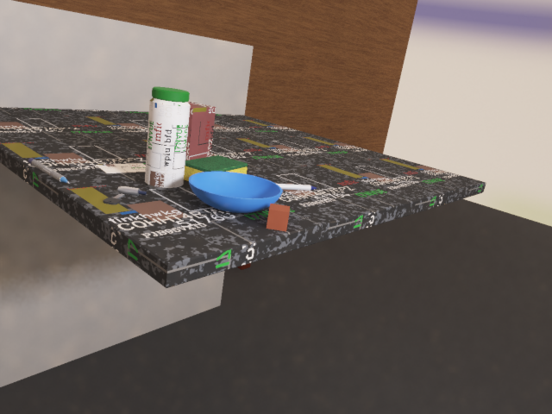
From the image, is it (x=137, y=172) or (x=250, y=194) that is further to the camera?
(x=137, y=172)

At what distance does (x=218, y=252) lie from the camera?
0.52 meters

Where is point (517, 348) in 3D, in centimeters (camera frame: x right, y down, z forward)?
(114.0, 66.5, 209.2)

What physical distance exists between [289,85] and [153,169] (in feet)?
11.56

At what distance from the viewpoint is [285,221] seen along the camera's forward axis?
0.60 m

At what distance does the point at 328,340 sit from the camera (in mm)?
1918

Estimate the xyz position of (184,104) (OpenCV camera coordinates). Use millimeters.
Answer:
(-138, -154, 667)

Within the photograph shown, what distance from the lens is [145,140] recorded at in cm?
103.7

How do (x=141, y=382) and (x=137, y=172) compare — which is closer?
(x=137, y=172)

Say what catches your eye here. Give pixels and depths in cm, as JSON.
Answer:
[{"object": "jar", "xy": [166, 138], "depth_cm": 66.8}, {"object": "bowl", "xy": [235, 189], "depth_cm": 72.3}]

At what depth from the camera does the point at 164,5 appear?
2.98m

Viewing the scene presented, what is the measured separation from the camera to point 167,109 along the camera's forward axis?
2.147ft

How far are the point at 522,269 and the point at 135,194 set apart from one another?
123.20 inches

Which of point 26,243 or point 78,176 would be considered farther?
point 26,243

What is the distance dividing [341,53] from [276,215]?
13.564 feet

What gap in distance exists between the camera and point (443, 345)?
2.02 m

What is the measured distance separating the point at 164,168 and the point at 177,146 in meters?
0.04

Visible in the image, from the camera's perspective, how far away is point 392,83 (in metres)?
5.18
